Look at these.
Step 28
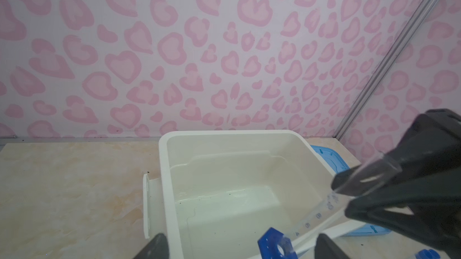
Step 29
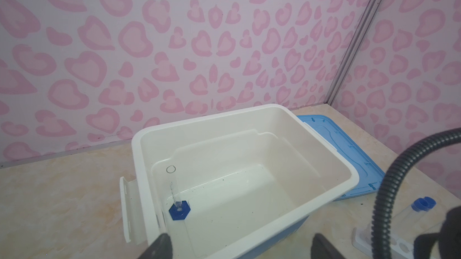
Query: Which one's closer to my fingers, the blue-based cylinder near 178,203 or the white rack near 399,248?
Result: blue-based cylinder
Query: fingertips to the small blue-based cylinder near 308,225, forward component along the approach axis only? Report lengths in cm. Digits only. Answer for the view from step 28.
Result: 4.0
